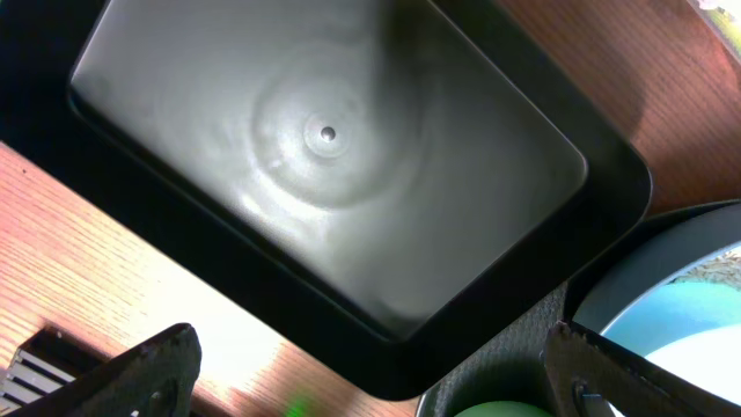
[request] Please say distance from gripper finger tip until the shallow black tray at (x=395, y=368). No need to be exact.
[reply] Approx. 16 cm
